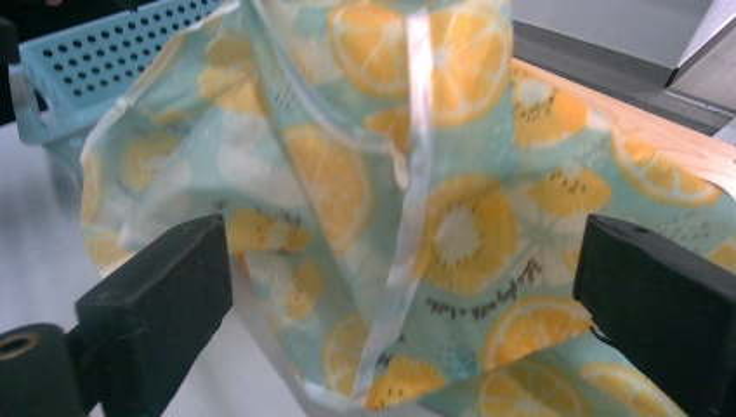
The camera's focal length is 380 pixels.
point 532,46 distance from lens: 1.7 m
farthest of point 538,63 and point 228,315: point 538,63
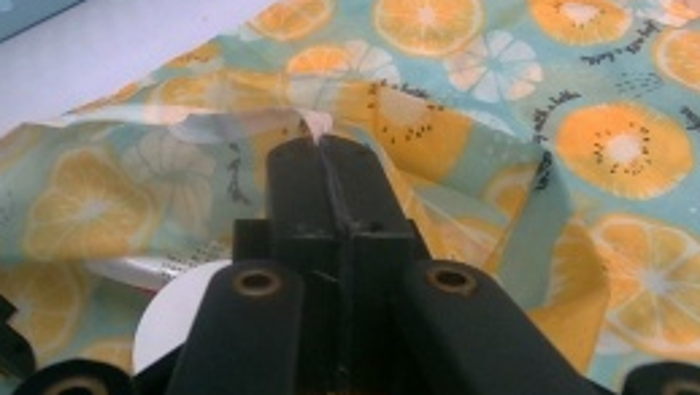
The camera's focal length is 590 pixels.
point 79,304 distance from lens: 0.2 m
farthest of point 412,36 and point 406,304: point 412,36
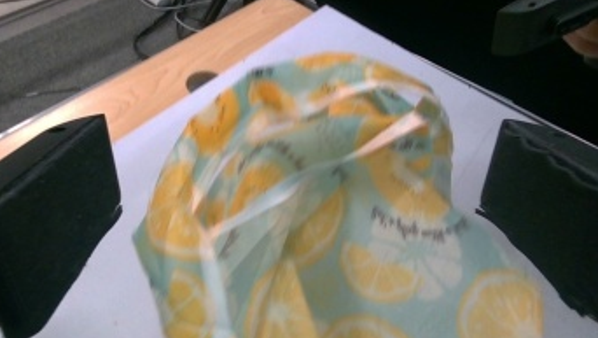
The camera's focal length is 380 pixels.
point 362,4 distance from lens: 1.4 m
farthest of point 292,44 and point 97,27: point 97,27
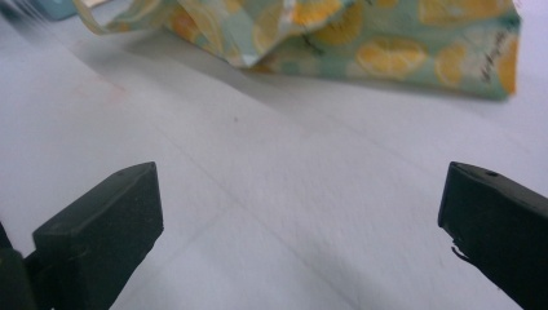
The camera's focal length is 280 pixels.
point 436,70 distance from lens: 0.2 m
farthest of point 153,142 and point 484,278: point 153,142
